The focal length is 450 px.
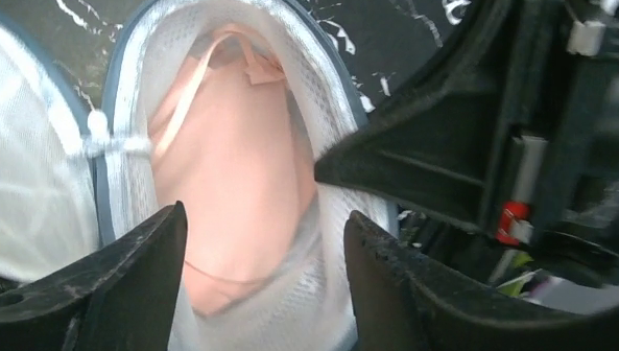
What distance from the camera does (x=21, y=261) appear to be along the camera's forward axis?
231 millimetres

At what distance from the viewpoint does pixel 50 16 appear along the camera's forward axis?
0.890 ft

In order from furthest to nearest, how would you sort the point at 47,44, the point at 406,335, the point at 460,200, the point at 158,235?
the point at 47,44, the point at 460,200, the point at 158,235, the point at 406,335

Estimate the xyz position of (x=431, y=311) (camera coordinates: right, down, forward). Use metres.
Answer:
(0.018, 0.020, 0.068)

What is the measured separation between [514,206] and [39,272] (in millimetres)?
229

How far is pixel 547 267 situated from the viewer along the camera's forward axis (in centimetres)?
33.8

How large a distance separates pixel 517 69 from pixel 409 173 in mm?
66

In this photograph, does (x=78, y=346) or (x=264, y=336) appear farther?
(x=264, y=336)

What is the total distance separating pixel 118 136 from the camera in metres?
0.18

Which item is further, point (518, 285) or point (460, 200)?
point (518, 285)

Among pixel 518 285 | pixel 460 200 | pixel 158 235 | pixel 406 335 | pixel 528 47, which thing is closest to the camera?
pixel 406 335

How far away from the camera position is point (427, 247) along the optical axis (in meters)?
0.40

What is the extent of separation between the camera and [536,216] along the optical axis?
0.18m

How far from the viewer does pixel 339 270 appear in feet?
0.72

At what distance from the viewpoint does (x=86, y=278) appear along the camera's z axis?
0.08 m

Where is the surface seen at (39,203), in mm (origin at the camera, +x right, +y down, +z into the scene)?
(-125, 13, 198)

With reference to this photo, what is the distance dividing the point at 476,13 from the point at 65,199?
0.19 meters

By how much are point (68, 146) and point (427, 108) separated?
0.14 m

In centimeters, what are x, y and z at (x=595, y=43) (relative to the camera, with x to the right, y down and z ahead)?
(8.0, -3.8, 13.3)

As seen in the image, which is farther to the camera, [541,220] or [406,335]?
[541,220]

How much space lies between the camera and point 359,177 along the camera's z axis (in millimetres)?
215

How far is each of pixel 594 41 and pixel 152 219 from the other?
133mm

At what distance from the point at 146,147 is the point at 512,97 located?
0.472ft
